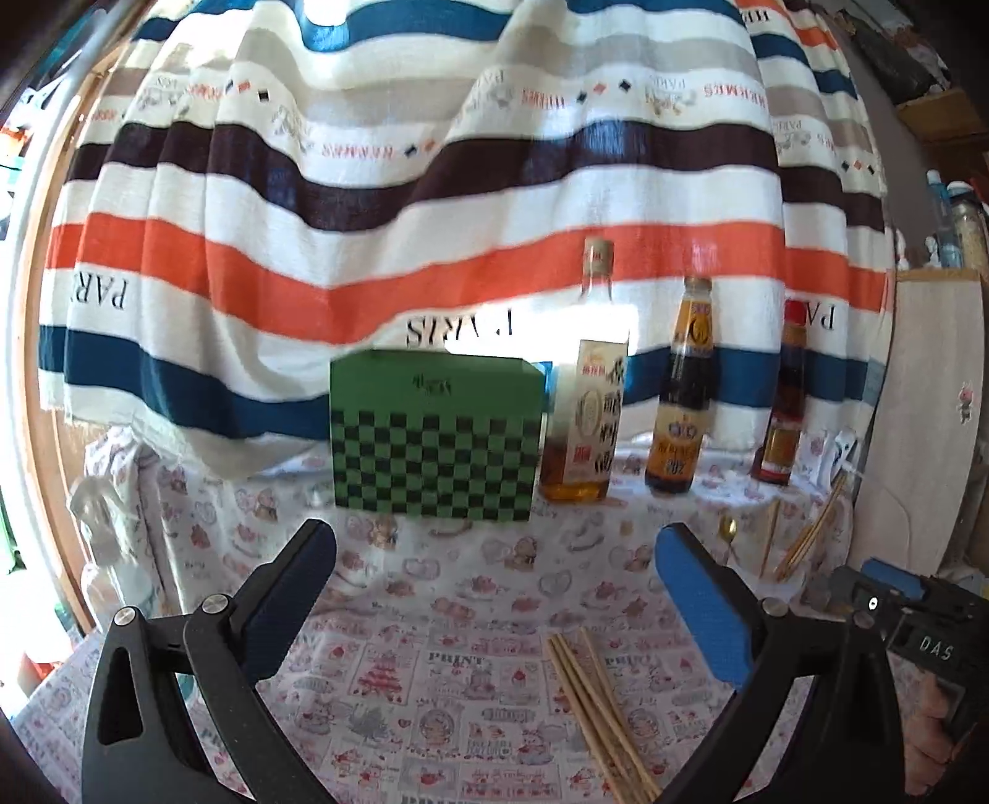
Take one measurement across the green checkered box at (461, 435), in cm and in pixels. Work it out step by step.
Real span ≈ 17.3 cm
Edge pixels: (330, 427), (539, 441)
Span in the image = √((539 − 330)² + (441 − 427)²) = 209 px
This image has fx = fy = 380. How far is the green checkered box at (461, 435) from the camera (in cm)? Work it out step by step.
Distance from the camera = focal length × real span / span in the image = 380 × 17.3 / 209 = 31.5 cm
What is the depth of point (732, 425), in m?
0.361
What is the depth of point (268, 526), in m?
0.336
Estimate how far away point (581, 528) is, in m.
0.352
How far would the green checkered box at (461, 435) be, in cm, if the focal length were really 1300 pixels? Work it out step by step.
Distance from the camera = focal length × real span / span in the image = 1300 × 17.3 / 209 = 107.6 cm
